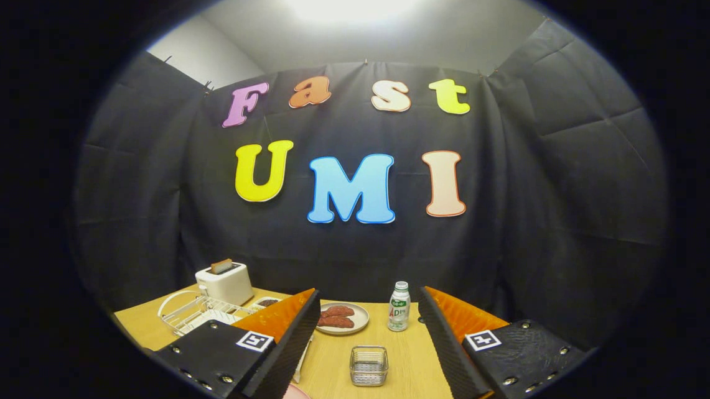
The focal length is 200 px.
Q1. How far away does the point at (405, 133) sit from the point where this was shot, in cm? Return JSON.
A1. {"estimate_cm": 79.2}

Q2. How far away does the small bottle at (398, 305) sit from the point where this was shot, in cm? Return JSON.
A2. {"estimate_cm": 48.1}

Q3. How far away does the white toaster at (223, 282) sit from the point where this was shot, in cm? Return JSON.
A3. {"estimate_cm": 52.2}

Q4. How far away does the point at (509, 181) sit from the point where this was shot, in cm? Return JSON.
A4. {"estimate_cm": 68.8}

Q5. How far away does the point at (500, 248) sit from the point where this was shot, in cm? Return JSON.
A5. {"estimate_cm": 68.8}

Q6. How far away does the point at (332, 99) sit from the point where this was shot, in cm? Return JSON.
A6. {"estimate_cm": 84.9}

